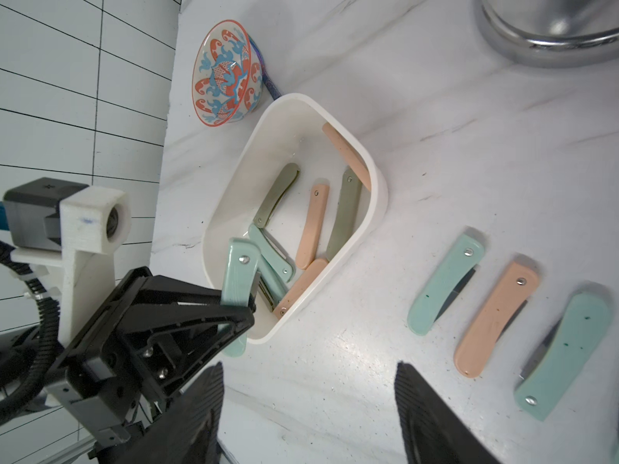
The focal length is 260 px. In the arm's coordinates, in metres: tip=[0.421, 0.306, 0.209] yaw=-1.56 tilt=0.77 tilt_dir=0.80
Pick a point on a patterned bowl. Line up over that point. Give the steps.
Patterned bowl: pixel (226, 73)
Spot straight below the gripper: (418, 298)
Offset right in the picture ≈ -0.256 m
Offset up in the picture ≈ 0.281 m
Picture right, in the arm's axes = (cos(yaw), sin(yaw)) = (cos(-1.56), sin(-1.56)) = (0.011, -1.000)
Picture up, in the arm's axes = (-sin(yaw), cos(yaw)) = (1.000, 0.011)
Move = offset right * picture right + offset up * picture up = -0.256 * (0.011, -1.000) + 0.281 * (1.000, 0.011) = (0.278, 0.259) m
Goal = tip + move = (0.421, 0.306) + (0.278, 0.259) = (0.699, 0.565) m
Distance to move = sqrt(0.278^2 + 0.259^2) = 0.380 m
Already lined up (within 0.02 m)? 0.380 >= 0.02, so no
